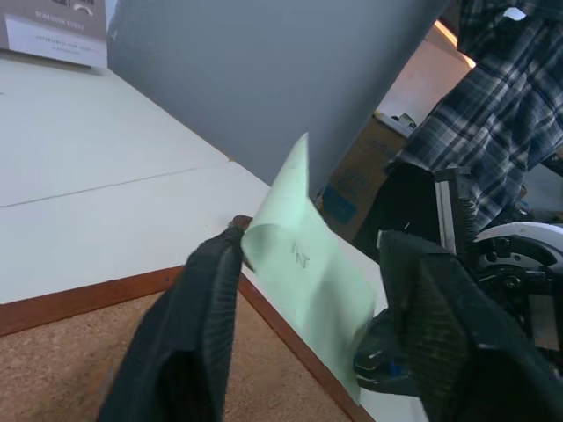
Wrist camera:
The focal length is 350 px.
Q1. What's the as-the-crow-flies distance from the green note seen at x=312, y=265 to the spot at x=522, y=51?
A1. 94.9 cm.

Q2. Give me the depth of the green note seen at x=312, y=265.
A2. 12.0 cm.

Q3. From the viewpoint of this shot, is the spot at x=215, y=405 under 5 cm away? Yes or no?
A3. No.

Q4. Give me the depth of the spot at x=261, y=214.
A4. 10.1 cm.

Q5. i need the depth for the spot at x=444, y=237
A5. 14.2 cm.

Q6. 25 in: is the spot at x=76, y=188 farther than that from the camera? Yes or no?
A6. No.

